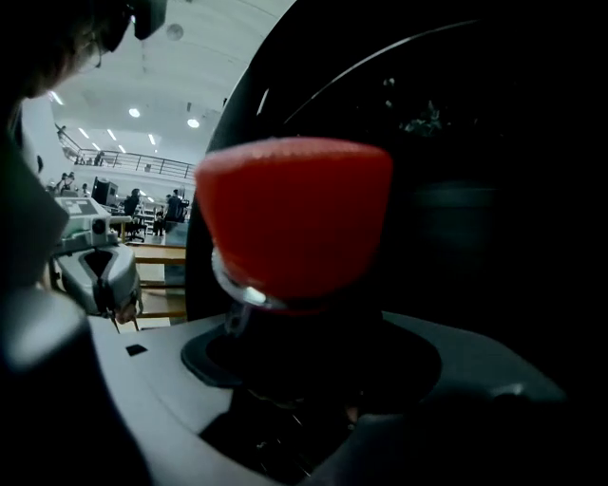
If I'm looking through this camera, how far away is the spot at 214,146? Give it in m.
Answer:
approximately 0.131 m
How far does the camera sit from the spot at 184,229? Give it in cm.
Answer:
approximately 65.2 cm
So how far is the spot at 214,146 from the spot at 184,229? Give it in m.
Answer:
approximately 0.762 m
